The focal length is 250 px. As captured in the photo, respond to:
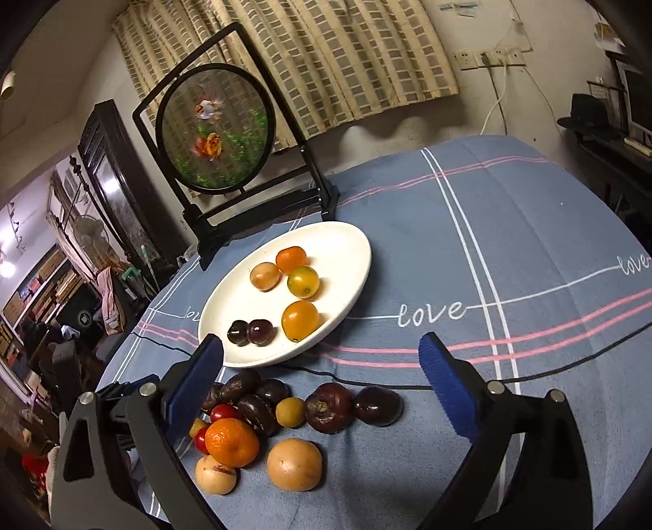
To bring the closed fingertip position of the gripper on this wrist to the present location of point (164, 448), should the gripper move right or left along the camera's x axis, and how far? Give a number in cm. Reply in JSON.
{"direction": "left", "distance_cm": 4.2}

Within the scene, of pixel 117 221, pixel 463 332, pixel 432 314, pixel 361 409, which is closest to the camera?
pixel 361 409

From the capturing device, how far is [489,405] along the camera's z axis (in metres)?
0.058

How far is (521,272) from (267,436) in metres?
0.276

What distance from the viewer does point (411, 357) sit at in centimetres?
19.0

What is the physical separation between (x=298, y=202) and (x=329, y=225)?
16.7 cm

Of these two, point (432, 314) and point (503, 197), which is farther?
point (503, 197)

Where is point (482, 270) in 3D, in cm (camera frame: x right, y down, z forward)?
(15.7, 0.5, 21.1)

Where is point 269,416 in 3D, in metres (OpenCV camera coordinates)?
(-0.045, 0.124, 0.178)

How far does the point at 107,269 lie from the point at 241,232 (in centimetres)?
175.3

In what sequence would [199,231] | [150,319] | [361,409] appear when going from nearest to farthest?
1. [361,409]
2. [150,319]
3. [199,231]

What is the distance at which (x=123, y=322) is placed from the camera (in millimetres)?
1539

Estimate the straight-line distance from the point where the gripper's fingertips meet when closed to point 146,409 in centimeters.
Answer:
9.4

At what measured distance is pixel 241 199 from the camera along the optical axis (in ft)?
1.728

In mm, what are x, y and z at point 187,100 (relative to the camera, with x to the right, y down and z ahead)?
(-288, -353, 387)

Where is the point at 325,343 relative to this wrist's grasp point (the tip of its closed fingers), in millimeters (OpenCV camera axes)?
(2, 42, 117)

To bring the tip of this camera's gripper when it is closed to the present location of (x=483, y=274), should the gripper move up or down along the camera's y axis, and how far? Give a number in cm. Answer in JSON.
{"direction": "up", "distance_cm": 2.8}

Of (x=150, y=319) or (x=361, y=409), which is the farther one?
(x=150, y=319)

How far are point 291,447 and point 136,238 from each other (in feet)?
6.298

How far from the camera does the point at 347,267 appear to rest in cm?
31.0

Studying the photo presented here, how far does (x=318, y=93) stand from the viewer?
834 mm

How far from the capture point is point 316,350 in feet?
0.802

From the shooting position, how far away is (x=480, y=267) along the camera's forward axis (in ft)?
0.705

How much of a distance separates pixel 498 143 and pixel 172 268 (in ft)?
5.980

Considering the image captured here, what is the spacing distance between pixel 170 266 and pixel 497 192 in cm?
178.9

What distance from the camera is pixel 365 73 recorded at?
0.727 metres
